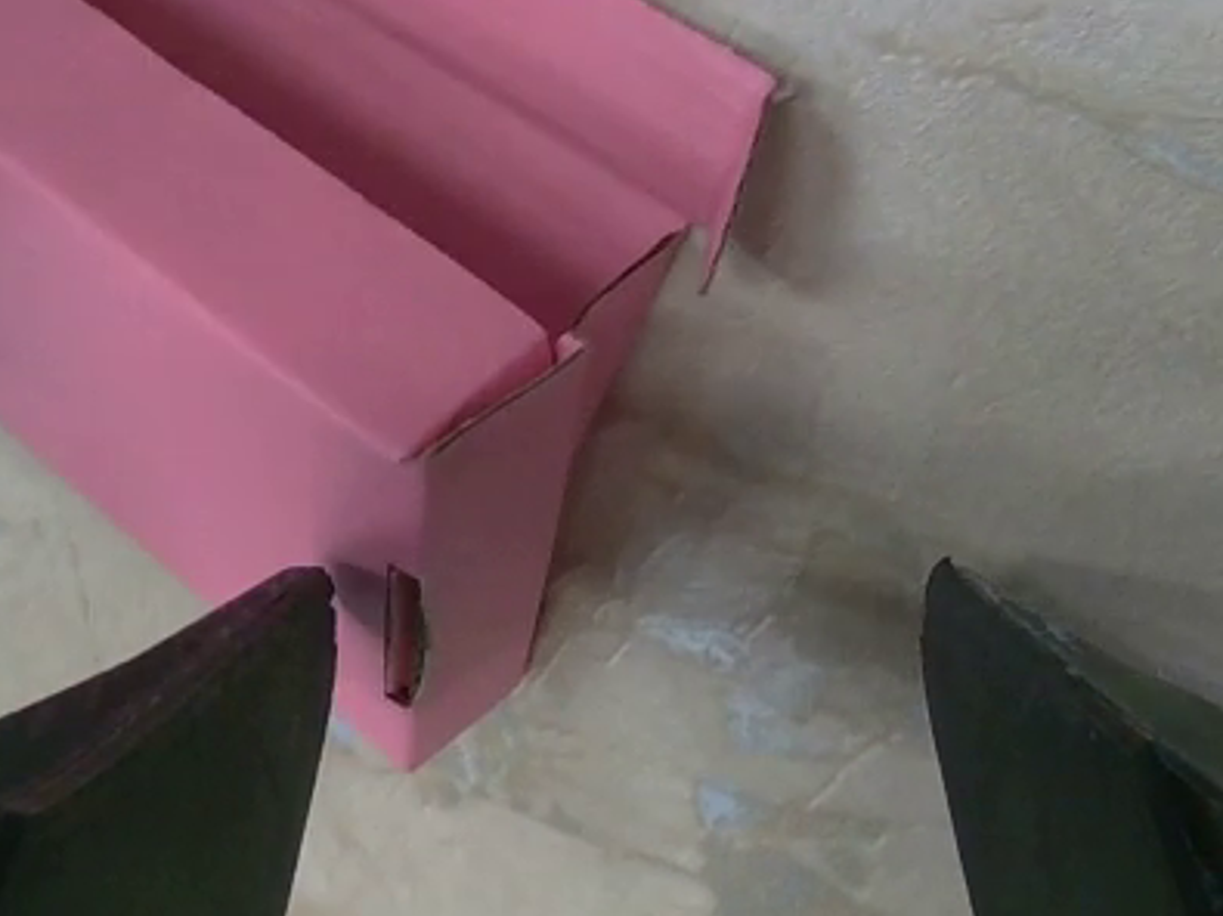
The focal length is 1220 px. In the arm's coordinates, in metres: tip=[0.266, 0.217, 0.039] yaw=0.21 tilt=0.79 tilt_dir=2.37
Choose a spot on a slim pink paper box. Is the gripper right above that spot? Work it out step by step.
Slim pink paper box: at (311, 181)
Going straight down, the gripper lands at: (722, 530)
Error right in the image: about -0.035 m
Error up in the image: about 0.049 m
Image right, in the arm's axes = (cos(yaw), sin(yaw)) = (cos(0.21), sin(0.21)) = (0.978, 0.208)
Image up, in the arm's axes = (-sin(yaw), cos(yaw)) = (-0.208, 0.978)
Move = error right * image right + error up * image up = -0.035 * (0.978, 0.208) + 0.049 * (-0.208, 0.978) = (-0.044, 0.041) m
Target = tip + move = (0.266, 0.217) + (-0.044, 0.041) = (0.222, 0.258) m
Distance to move = sqrt((-0.044)^2 + 0.041^2) = 0.060 m
Lined up (within 0.02 m)? 0.060 >= 0.02, so no
